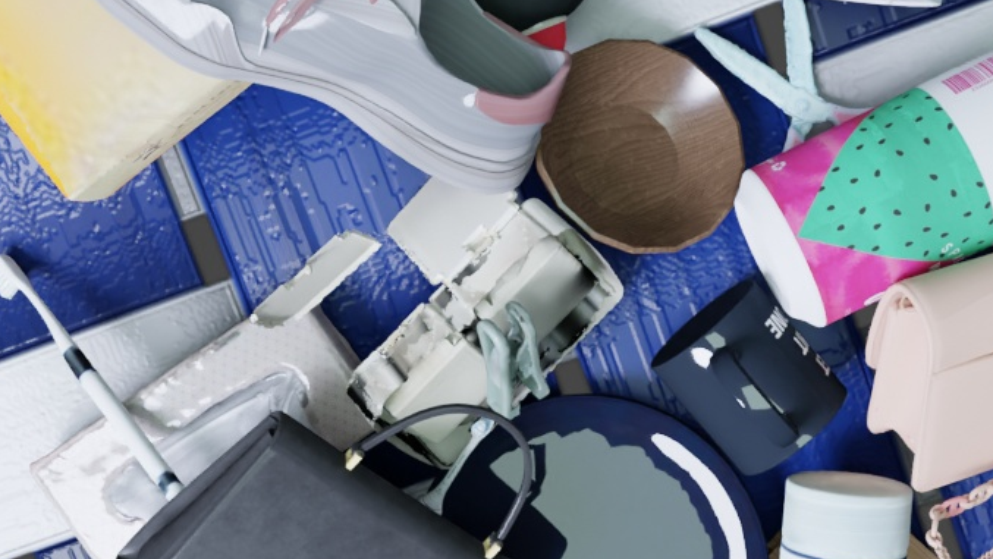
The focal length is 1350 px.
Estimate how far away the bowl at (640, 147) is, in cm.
70.7
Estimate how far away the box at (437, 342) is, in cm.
67.8
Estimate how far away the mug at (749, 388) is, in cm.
69.8
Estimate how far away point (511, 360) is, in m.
0.664
